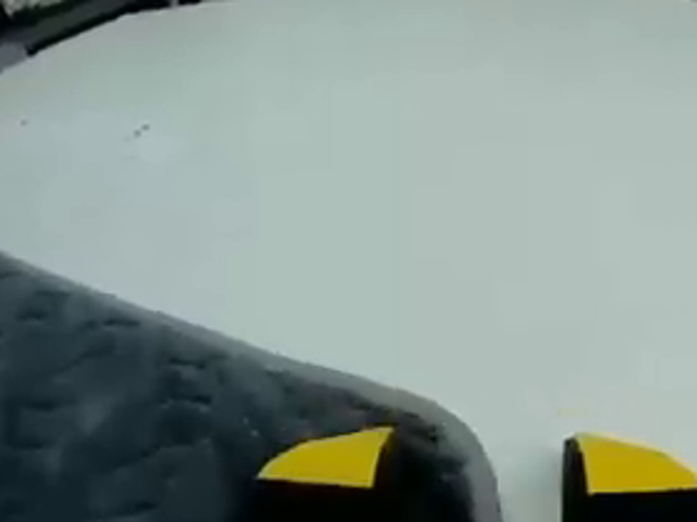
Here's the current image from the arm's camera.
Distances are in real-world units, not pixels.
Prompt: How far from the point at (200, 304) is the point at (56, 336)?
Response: Straight line: 2.5 inches.

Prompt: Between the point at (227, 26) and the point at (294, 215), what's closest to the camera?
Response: The point at (294, 215) is closer to the camera.

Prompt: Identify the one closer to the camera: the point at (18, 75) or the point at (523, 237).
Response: The point at (523, 237) is closest.

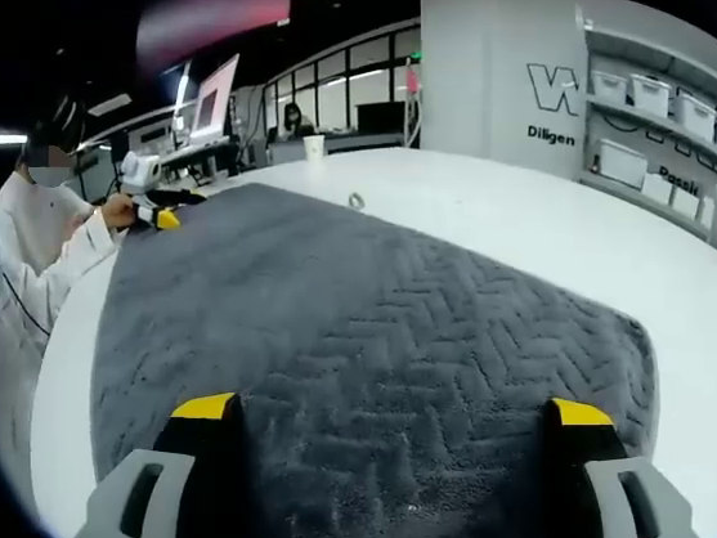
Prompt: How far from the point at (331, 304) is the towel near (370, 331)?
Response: Straight line: 1.5 inches.

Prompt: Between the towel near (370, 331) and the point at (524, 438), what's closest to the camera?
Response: The point at (524, 438) is closer to the camera.

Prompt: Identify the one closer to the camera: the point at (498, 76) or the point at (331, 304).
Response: The point at (331, 304) is closest.

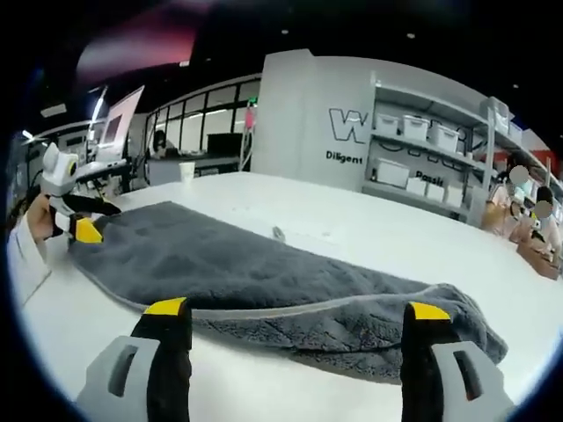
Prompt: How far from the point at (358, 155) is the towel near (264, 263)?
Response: Straight line: 97.3 inches.

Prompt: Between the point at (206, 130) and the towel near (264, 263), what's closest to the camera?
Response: The towel near (264, 263) is closer to the camera.

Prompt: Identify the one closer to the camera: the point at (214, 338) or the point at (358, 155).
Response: The point at (214, 338) is closest.

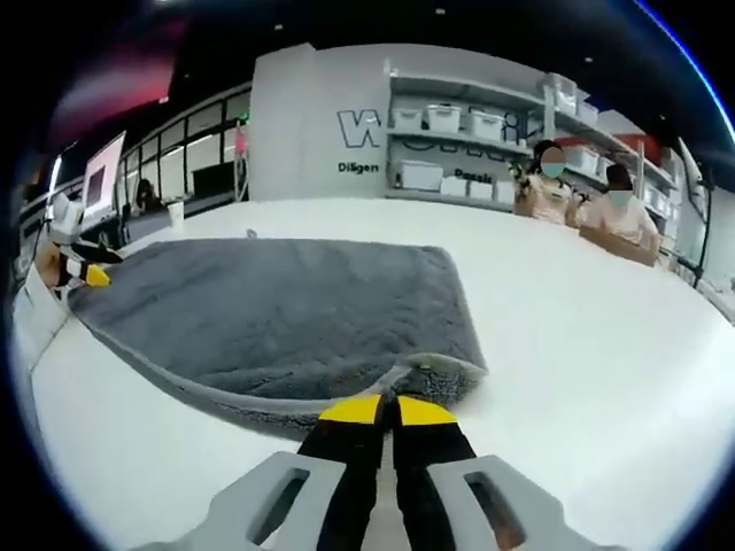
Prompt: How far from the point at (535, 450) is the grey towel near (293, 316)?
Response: Straight line: 7.9 inches.

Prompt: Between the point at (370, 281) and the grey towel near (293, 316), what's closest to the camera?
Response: The grey towel near (293, 316) is closer to the camera.

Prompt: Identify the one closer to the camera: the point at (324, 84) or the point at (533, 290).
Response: The point at (533, 290) is closest.

